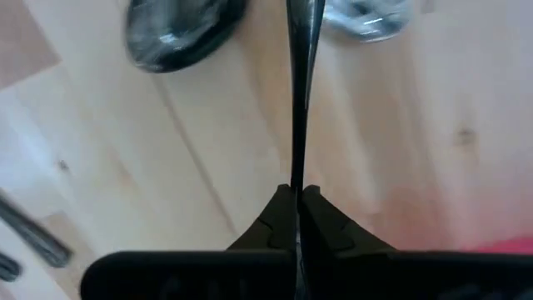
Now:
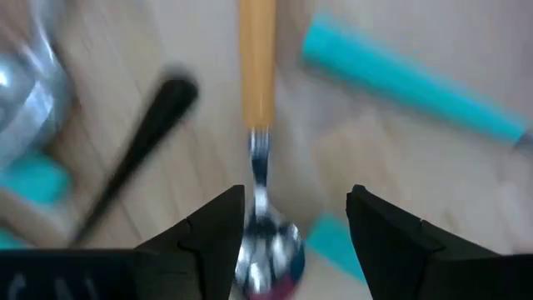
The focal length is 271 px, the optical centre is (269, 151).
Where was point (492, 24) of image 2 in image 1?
out of view
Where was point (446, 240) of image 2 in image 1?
on the gripper
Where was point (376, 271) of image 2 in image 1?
on the gripper
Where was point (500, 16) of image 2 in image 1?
out of view
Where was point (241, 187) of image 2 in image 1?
on the gripper
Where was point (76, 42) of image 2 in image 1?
out of view
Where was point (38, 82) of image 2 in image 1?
out of view
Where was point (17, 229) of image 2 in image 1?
out of view
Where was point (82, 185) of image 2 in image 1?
out of view
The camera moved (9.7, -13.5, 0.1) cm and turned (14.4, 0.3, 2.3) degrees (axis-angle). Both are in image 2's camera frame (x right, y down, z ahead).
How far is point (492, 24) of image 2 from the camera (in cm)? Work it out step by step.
In image 1: out of view, so can't triangulate
Estimated depth ≈ 12.9 cm
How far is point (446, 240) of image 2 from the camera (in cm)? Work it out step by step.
In image 1: it moves with the camera, so can't triangulate
Estimated depth ≈ 6.4 cm
